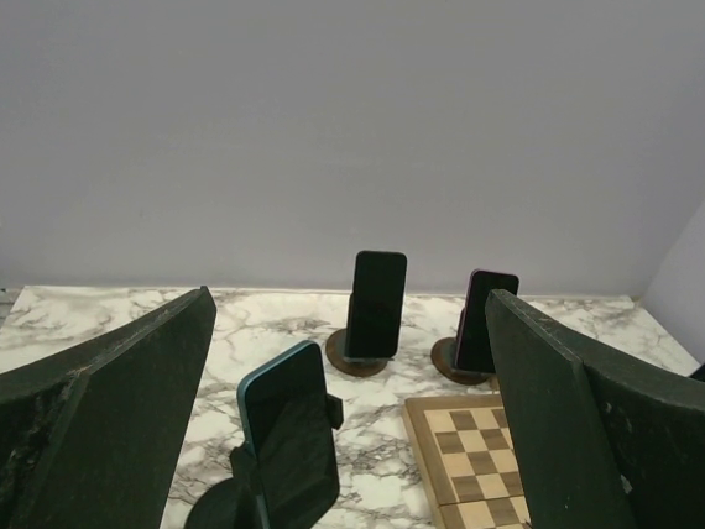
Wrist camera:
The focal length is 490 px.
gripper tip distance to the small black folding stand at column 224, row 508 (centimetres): 42.8
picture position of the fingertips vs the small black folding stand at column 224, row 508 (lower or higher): higher
